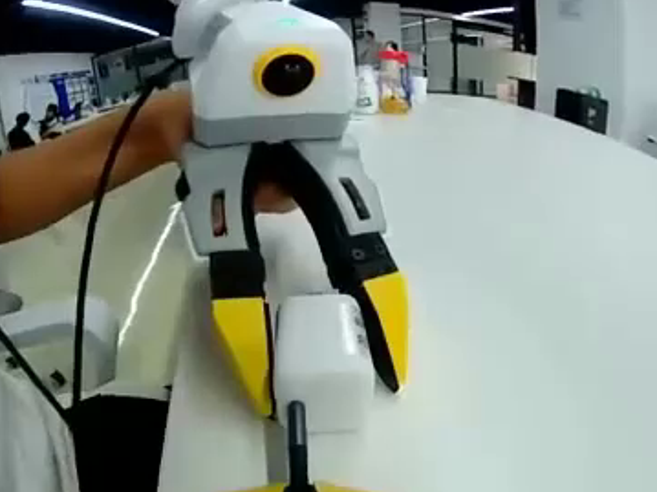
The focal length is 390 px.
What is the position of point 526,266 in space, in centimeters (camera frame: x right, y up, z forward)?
(14.5, -0.9, 25.8)

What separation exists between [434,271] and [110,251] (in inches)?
91.67

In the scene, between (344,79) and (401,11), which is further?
(401,11)

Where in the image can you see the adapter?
(323, 352)

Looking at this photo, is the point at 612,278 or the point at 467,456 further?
the point at 612,278

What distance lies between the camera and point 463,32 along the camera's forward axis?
5.405 metres

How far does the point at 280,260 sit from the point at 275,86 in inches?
5.75

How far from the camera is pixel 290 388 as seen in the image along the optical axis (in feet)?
0.416

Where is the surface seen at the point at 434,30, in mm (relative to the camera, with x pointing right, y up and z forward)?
(1793, 3682, 5573)

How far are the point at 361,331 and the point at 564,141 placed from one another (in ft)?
3.014

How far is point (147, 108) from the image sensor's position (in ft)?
0.774

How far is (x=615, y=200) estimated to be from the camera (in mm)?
422

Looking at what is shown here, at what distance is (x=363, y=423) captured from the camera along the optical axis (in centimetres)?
13.9

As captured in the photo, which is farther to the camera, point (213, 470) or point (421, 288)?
point (421, 288)

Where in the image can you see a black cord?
(81, 311)

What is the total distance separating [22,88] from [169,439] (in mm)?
6787

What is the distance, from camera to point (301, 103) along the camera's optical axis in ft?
0.501

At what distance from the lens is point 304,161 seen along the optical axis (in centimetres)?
18.8

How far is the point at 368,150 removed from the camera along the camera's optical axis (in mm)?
569

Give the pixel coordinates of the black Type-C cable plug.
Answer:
[295, 436]
